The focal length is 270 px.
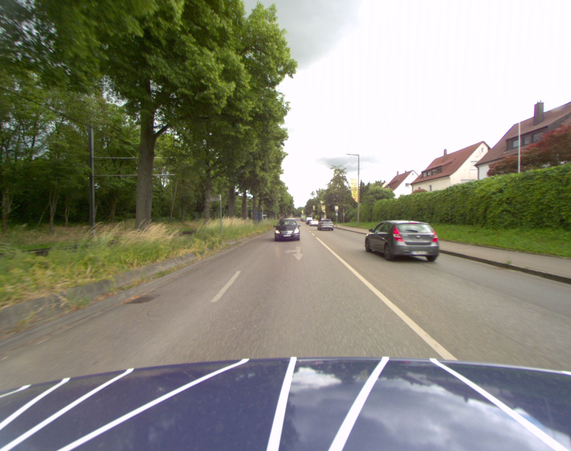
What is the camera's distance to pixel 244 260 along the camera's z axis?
36.9 ft

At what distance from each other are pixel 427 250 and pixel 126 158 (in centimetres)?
3346

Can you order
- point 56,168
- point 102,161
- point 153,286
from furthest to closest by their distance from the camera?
point 102,161
point 56,168
point 153,286

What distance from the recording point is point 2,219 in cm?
2166

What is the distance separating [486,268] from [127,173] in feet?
110

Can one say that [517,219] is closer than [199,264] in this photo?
No

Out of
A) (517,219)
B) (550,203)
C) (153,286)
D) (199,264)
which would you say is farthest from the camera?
(517,219)

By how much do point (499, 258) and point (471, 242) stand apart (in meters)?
4.89

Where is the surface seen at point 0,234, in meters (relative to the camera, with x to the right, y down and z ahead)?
(-18.89, 0.59, 18.77)

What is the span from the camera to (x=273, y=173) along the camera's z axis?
94.5 ft

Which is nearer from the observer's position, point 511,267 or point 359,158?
point 511,267

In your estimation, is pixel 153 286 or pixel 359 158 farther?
pixel 359 158

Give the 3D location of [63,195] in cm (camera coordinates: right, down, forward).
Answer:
(-2018, -273, 2550)

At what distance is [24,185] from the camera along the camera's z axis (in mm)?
21924

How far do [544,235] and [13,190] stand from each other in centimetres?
3111

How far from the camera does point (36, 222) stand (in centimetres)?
2353

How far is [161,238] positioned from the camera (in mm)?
8281

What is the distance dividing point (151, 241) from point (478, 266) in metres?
10.8

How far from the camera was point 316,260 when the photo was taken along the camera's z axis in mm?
10393

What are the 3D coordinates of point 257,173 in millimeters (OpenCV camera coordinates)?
(-2500, -4842, 25172)

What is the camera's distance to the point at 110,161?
30.1m

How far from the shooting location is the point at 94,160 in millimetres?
25664

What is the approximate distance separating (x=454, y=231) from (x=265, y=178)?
52.3 feet
